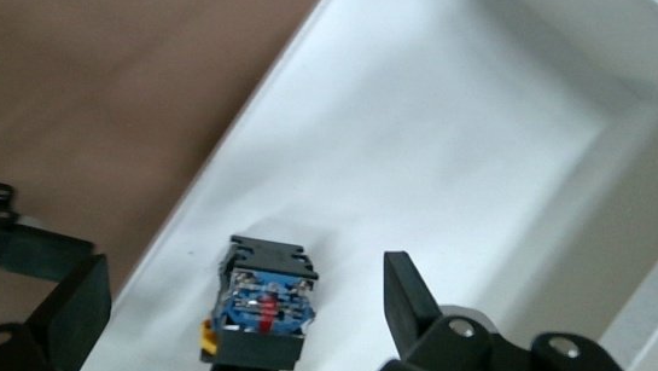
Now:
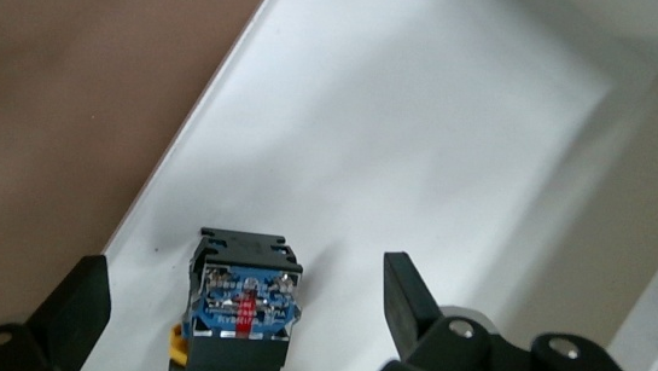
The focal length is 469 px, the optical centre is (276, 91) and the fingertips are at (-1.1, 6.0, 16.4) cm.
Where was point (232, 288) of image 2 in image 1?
[257, 290]
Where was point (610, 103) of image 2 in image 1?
[608, 136]
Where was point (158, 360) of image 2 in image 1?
[191, 349]
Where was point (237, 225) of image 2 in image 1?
[262, 234]
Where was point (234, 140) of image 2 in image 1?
[263, 159]
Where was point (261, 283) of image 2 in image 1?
[282, 287]
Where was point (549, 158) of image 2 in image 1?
[552, 182]
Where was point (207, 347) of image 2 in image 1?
[233, 340]
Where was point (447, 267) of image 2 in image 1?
[458, 269]
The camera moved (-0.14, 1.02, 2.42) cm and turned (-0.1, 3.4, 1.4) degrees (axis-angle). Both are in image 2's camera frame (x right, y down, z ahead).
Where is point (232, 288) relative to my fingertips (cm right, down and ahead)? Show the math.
In image 1: (257, 290)
Lens distortion: small
Corrected for the turn = (257, 290) rotated by (0.1, -3.4, -1.4) degrees = (234, 291)
Parallax in y = 291 − 288 = 3 px, too small to triangulate
Depth ≈ 15.4 cm
Right of the camera = (x − centre x) × depth / focal length = (232 − 276) × 15.4 / 469 = -1.4 cm
Down from the camera = (y − centre y) × depth / focal length = (288 − 91) × 15.4 / 469 = 6.5 cm
From the fingertips = (right, down, depth) − fingertips = (-1.4, 6.5, 15.4) − (-1.1, 6.0, 16.4) = (-0.3, 0.5, -1.0) cm
Between the fingers? yes
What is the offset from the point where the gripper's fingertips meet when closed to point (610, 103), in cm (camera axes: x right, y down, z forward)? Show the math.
In image 1: (608, 136)
Lens distortion: small
Corrected for the turn = (608, 136) rotated by (0.1, -3.4, -1.4) degrees = (569, 126)
Parallax in x = 569 − 610 = -41 px
Pixels from centre = 569 − 276 = 293 px
Depth = (focal length × move right − pixels from centre × move ahead) / parallax = (469 × (-0.14) − 293 × 2.42) / (-41) = (-65.66 − 709.06) / (-41) = -774.72 / (-41) = 18.9 cm
Right of the camera = (x − centre x) × depth / focal length = (610 − 276) × 18.9 / 469 = 13.5 cm
Down from the camera = (y − centre y) × depth / focal length = (103 − 91) × 18.9 / 469 = 0.5 cm
From the fingertips = (right, down, depth) − fingertips = (13.5, 0.5, 18.9) − (-1.1, 6.0, 16.4) = (14.6, -5.5, 2.5) cm
Between the fingers? no
